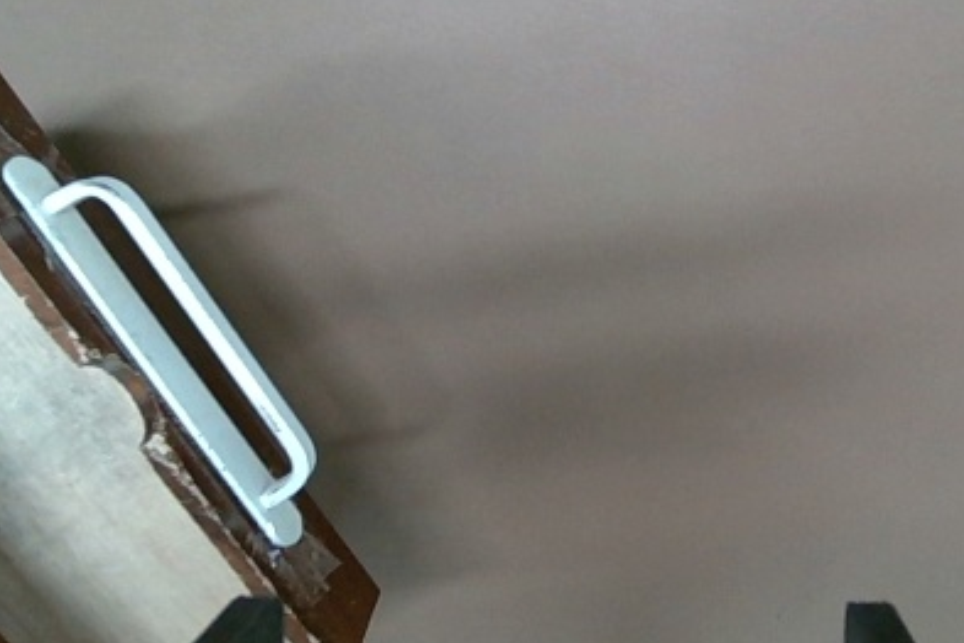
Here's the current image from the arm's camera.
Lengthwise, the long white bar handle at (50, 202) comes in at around 0.167 metres.
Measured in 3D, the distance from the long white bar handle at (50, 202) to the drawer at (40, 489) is 0.153 metres.
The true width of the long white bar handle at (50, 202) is 0.040 metres.
